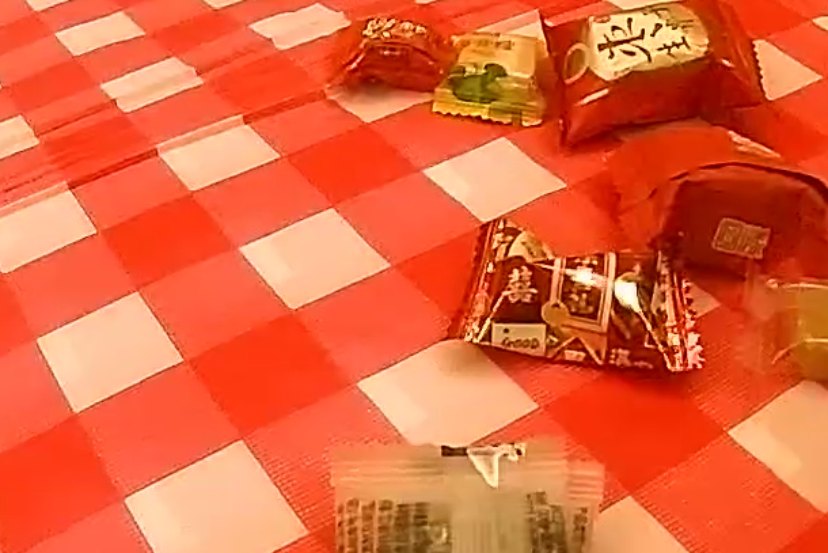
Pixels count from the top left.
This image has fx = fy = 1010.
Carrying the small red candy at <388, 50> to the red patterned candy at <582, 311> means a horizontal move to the right in the frame.
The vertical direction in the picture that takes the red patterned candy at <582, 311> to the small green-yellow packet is up.
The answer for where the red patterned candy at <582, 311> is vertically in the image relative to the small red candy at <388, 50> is down.
